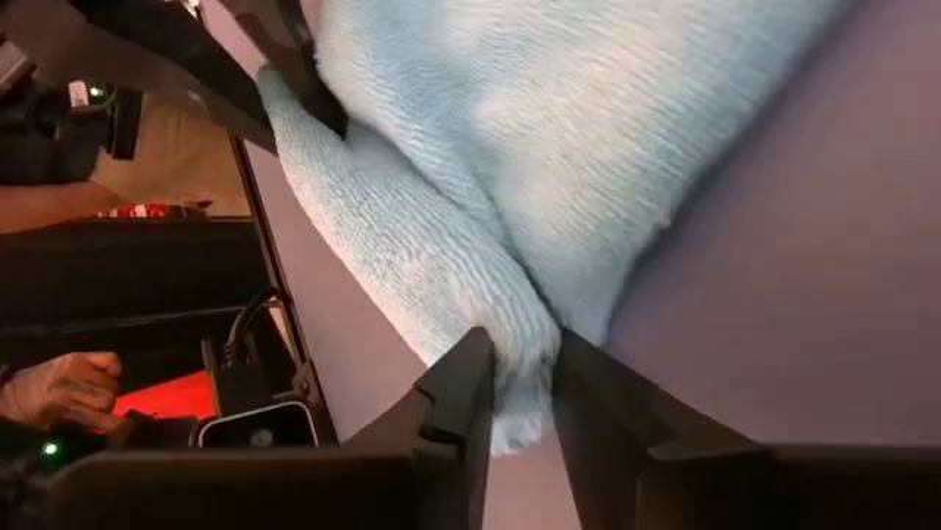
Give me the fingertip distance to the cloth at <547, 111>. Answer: 5.5 cm
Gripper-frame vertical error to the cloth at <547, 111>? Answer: up: 5.1 cm
